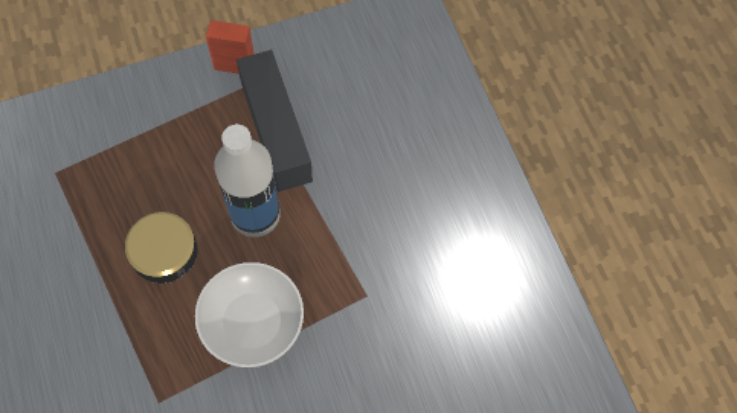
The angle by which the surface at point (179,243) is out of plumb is 90°.
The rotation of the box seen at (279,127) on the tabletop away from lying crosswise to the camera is 71°.
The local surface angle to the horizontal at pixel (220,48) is 90°.
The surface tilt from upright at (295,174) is 1°.
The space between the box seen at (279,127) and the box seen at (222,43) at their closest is 0.7 centimetres.
